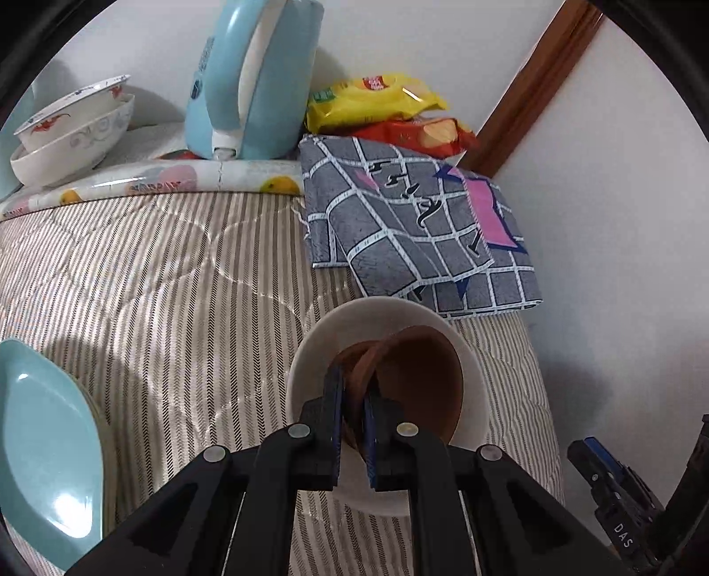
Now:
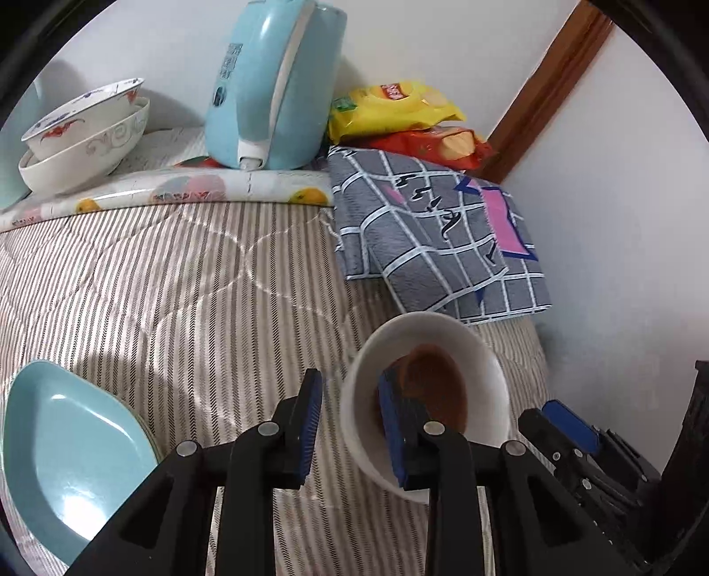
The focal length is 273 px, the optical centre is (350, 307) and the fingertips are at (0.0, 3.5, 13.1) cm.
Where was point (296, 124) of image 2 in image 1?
[270, 115]
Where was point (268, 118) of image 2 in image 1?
[236, 107]
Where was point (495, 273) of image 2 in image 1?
[479, 264]
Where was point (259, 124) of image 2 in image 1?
[228, 113]
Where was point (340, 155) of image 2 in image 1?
[311, 142]
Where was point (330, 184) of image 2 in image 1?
[301, 172]
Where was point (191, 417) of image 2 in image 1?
[143, 403]
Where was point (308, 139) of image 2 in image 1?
[284, 129]
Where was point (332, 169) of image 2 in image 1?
[302, 156]
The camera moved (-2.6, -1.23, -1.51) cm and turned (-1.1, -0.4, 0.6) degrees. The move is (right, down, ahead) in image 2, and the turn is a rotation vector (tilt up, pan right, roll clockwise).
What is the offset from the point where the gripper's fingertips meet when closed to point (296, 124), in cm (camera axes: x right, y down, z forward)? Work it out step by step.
Same point in image 1: (270, 115)
Lens distortion: too large to triangulate
Depth ≈ 22.5 cm
Right of the camera ≈ -5.4 cm
Down from the camera ≈ -18.4 cm
From the fingertips = (right, down, depth) − fingertips = (-5.4, -18.4, 22.5) − (0.0, 3.5, 13.1) = (-5.4, -21.9, 9.4) cm
Between the fingers? no
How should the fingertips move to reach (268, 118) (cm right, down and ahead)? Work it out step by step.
Same point in image 1: (236, 107)
Lens distortion: too large to triangulate
Depth ≈ 17.3 cm
Right of the camera ≈ -6.6 cm
Down from the camera ≈ -15.3 cm
From the fingertips = (right, down, depth) − fingertips = (-6.6, -15.3, 17.3) − (0.0, 3.5, 13.1) = (-6.6, -18.8, 4.2) cm
Between the fingers? no
